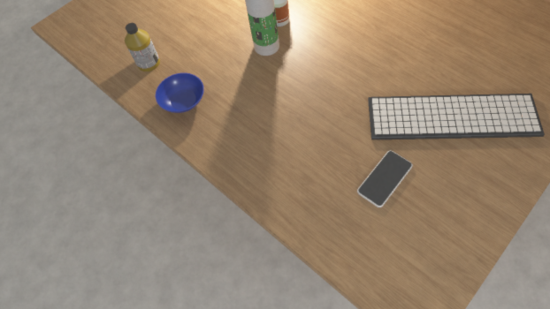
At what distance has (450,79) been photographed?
1259mm

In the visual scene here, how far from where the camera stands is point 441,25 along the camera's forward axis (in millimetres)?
1360

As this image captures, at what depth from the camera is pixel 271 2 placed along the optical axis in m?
1.21

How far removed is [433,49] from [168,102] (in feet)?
2.52

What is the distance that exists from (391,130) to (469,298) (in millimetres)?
435

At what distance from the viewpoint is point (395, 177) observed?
1.12 metres

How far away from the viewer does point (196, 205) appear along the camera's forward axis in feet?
6.04

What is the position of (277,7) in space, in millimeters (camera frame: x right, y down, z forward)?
(7, -429, 1348)

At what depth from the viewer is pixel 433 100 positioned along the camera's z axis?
1.21 metres

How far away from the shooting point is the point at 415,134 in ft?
3.83

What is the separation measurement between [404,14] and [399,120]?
40.3 centimetres

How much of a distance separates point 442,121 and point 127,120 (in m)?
1.40

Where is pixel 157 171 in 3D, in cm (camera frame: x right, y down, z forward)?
(-47.4, 6.9, 193.0)

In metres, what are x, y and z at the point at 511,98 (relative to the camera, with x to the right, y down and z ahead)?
(0.623, -0.148, 1.191)

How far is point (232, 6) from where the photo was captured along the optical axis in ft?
4.83

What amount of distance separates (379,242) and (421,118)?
350mm

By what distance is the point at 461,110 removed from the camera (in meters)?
1.19
